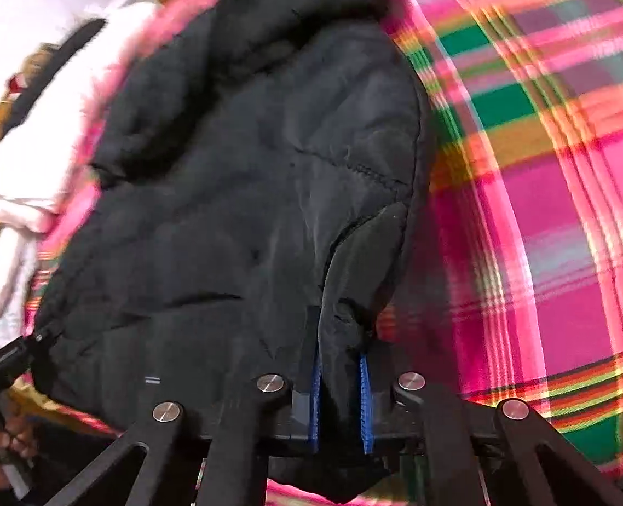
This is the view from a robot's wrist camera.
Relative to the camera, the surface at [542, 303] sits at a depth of 5.3 inches.
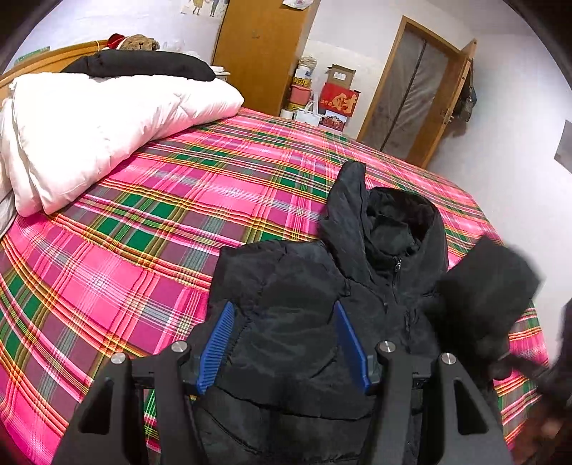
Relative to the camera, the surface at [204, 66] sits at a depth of 22.6 inches.
